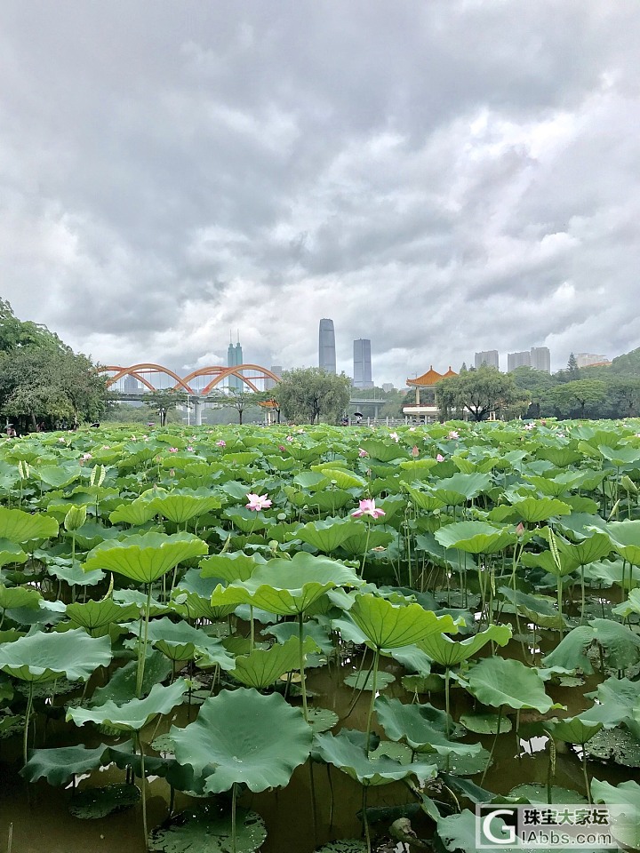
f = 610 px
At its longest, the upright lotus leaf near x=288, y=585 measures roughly 0.53 m.
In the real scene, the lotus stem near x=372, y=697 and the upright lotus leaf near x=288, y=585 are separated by 0.51 m, point to point.
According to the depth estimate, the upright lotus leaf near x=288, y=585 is 2.38 m from the camera.
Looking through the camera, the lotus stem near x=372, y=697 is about 2.14 m away.
